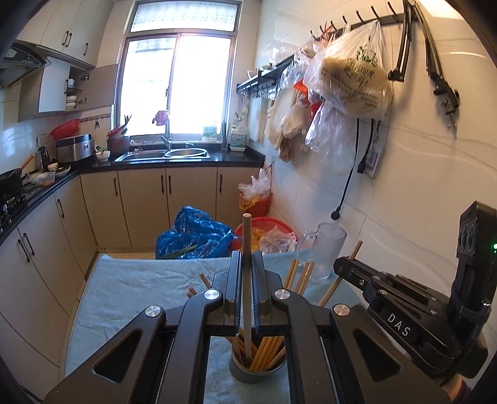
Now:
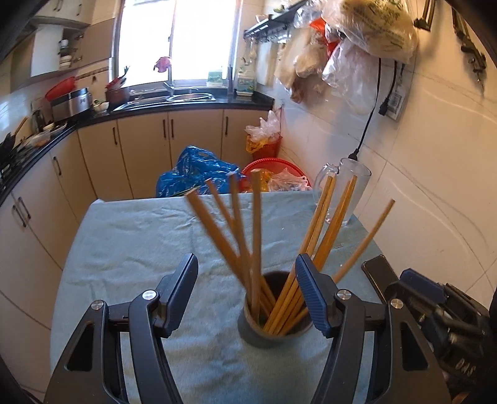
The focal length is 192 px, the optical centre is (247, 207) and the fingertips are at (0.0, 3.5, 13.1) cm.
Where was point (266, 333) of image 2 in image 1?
[252, 371]
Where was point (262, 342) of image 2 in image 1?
[249, 379]
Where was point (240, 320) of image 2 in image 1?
[231, 362]
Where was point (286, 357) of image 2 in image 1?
[269, 391]
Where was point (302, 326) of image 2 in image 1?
[280, 363]
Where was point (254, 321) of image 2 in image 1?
[240, 363]
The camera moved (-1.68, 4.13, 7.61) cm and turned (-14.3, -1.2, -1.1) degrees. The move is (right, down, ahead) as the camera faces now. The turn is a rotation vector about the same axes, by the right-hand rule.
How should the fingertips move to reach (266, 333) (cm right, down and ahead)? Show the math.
Match in image 1: (252, 371)
Lens distortion: too large to triangulate
Depth ~ 15.6 cm
Right of the camera ~ 1.9 cm
Down from the camera ~ 12.3 cm
From the fingertips = (right, down, depth) - fingertips = (1.9, 12.3, 15.6) - (0.0, 3.5, 13.1) = (1.9, 8.8, 2.5) cm
Would the fingertips close on that exact spot? no
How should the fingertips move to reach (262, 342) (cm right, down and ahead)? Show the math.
Match in image 1: (249, 379)
Lens distortion: too large to triangulate
Depth ~ 19.2 cm
Right of the camera ~ 1.8 cm
Down from the camera ~ 16.7 cm
From the fingertips = (right, down, depth) - fingertips = (1.8, 16.7, 19.2) - (0.0, 3.5, 13.1) = (1.8, 13.2, 6.1) cm
Would the fingertips close on that exact spot? no
